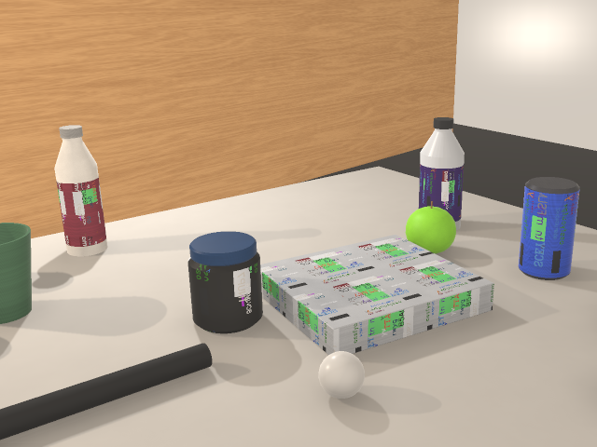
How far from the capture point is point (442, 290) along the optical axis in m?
0.760

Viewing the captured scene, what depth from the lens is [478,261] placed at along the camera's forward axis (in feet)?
3.044

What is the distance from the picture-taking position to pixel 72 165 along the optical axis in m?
0.950

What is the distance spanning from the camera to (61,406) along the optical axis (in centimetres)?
60.1

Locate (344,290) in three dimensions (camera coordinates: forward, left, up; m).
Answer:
(0.768, -0.053, -0.076)

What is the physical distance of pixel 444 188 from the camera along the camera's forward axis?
1.017m

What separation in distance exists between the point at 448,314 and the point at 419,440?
214mm

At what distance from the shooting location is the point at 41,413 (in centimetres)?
59.3

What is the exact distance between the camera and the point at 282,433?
0.581 metres

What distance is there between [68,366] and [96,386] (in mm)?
96

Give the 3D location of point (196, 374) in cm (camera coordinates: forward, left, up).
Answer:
(67.6, 10.1, -15.0)

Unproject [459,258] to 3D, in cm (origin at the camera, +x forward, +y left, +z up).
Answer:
(94.0, -22.5, -4.9)

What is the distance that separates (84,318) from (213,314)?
0.168m

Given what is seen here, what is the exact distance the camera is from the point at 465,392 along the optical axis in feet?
2.063

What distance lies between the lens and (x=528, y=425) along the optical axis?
57.9 centimetres
